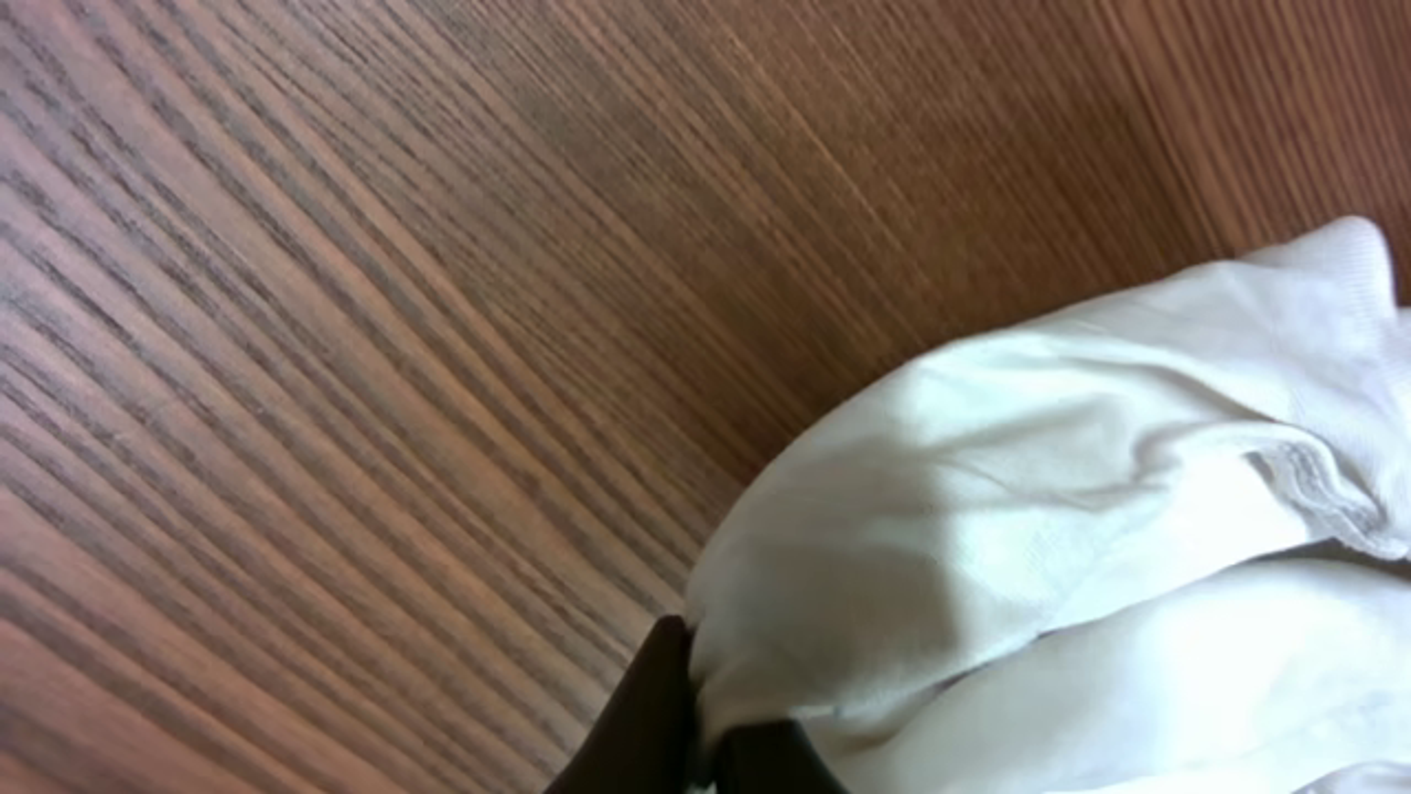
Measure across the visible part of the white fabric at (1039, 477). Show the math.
Actual span: about 6.7 cm
Endpoints: (983, 336), (1099, 627)
Span in pixels = sqrt((1099 - 983)^2 + (627 - 336)^2) = 313 px
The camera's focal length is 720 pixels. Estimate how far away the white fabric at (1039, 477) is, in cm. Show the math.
Depth = focal length * actual span / span in pixels = 720 * 6.7 / 313 = 15.4 cm
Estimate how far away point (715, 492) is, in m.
0.147
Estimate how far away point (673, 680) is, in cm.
7.5
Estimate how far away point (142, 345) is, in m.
0.116
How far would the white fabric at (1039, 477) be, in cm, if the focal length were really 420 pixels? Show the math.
Depth = focal length * actual span / span in pixels = 420 * 6.7 / 313 = 9.0 cm
